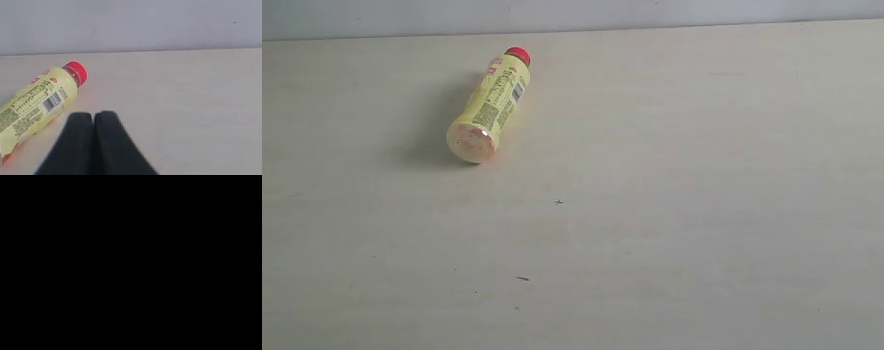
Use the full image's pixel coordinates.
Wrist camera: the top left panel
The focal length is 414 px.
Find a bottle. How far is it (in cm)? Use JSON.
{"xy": [31, 112], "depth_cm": 55.9}
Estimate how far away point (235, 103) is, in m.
0.544
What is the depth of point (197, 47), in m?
0.704
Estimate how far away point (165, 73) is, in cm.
64.7
